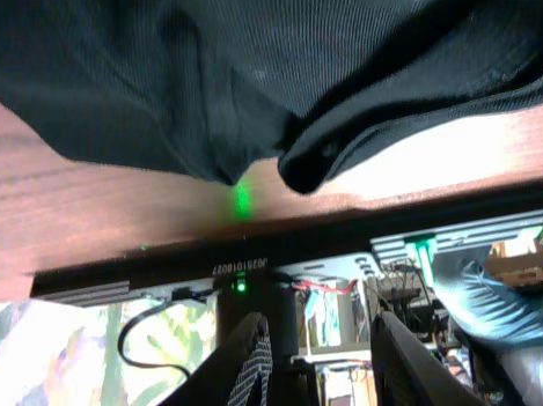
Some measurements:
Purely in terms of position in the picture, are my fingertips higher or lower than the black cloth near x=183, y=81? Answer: lower
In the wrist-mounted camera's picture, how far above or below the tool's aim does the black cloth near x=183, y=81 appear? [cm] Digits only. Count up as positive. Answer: 5.4
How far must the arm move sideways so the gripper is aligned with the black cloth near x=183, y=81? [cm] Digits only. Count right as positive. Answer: -4.0
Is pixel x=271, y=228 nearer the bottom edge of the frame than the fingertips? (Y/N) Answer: N
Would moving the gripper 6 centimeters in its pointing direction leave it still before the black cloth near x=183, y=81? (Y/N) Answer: N
